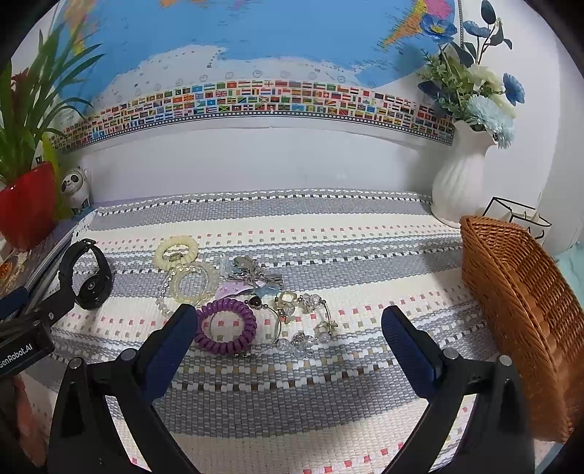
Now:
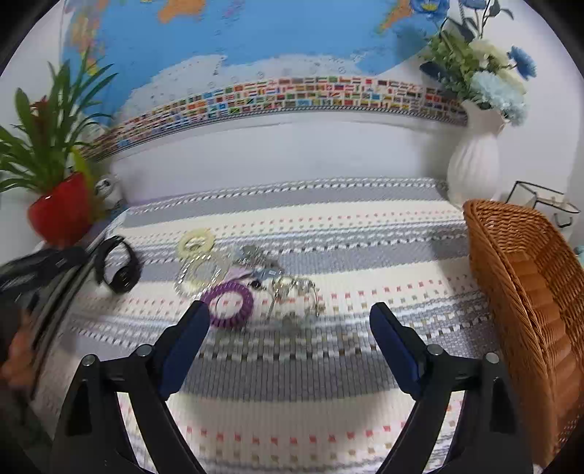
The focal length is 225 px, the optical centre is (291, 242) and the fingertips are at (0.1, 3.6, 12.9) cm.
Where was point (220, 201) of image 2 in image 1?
[202, 206]
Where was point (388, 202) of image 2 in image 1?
[378, 215]
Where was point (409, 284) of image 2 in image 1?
[411, 296]
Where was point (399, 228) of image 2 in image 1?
[392, 241]
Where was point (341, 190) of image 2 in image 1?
[330, 201]
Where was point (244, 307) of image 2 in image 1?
[248, 329]
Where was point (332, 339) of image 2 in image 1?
[348, 358]
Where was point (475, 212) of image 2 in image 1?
[472, 227]
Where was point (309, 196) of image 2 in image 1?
[299, 205]
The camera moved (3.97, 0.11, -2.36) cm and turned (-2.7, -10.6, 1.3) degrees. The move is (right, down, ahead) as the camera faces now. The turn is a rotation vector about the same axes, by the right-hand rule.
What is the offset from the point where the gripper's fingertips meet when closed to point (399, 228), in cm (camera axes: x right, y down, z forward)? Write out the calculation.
Same point in image 1: (392, 241)
Lens distortion: small
With the camera's turn undone = (392, 241) rotated by (2.7, 10.6, -1.3) degrees = (447, 227)
Disparity in x = 447 − 399 = 48 px
Pixels from centre = 447 − 291 = 156 px
Depth = (focal length × move right − pixels from centre × move ahead) ÷ disparity = (225 × 3.97 − 156 × (-2.36)) ÷ 48 = (893.25 − (-368.16)) ÷ 48 = 1261.41 ÷ 48 = 26.3 cm
Right of the camera ≈ 13.9 cm
Down from the camera ≈ -1.8 cm
From the fingertips = (right, down, depth) − fingertips = (13.9, -1.8, 26.3) − (0.1, 3.6, 12.9) = (13.8, -5.4, 13.4) cm
Between the fingers? no
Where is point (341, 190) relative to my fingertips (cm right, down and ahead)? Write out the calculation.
Same point in image 1: (330, 201)
Lens distortion: small
With the camera's turn undone = (330, 201) rotated by (2.7, 10.6, -1.3) degrees = (374, 186)
Disparity in x = 374 − 341 = 33 px
Pixels from centre = 374 − 291 = 83 px
Depth = (focal length × move right − pixels from centre × move ahead) ÷ disparity = (225 × 3.97 − 83 × (-2.36)) ÷ 33 = (893.25 − (-195.88)) ÷ 33 = 1089.13 ÷ 33 = 33.0 cm
Right of the camera ≈ 7.6 cm
Down from the camera ≈ -7.9 cm
From the fingertips = (right, down, depth) − fingertips = (7.6, -7.9, 33.0) − (0.1, 3.6, 12.9) = (7.5, -11.5, 20.1) cm
Between the fingers? no
